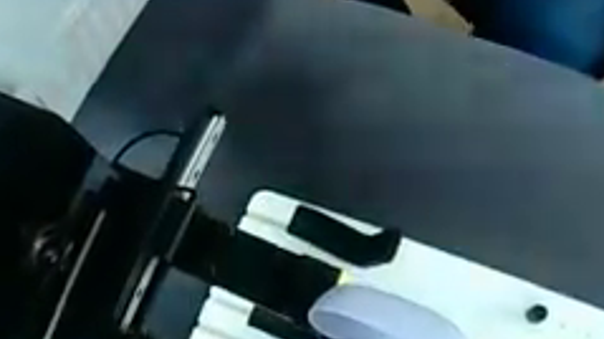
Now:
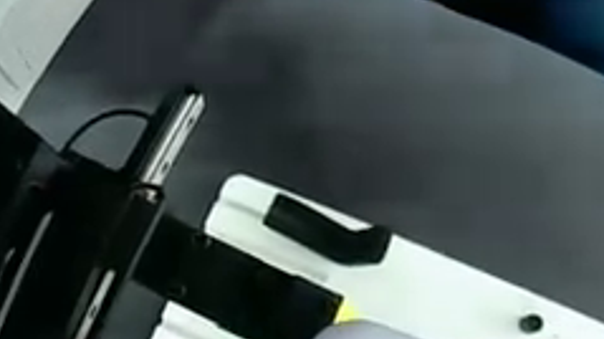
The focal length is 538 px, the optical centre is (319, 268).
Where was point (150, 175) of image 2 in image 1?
[184, 181]
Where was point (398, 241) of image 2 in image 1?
[407, 243]
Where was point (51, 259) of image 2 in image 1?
[103, 243]
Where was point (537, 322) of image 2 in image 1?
[542, 312]
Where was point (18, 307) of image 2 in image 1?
[76, 282]
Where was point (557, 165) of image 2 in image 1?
[556, 167]
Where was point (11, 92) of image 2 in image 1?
hidden
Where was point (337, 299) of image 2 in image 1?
[335, 268]
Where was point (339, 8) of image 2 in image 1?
[349, 35]
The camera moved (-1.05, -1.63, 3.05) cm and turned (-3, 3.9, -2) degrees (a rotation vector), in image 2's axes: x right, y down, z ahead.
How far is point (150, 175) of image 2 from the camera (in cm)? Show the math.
Match in image 1: (184, 181)
Lens distortion: too large to triangulate
Estimated depth ≈ 13.9 cm
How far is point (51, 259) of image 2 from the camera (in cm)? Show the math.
Match in image 1: (103, 243)
Lens distortion: too large to triangulate
Estimated depth ≈ 12.3 cm
